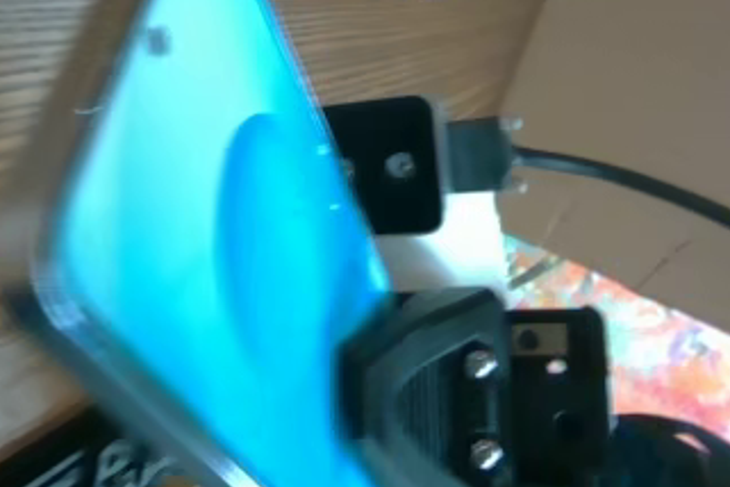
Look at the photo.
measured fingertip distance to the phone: 1.1 inches
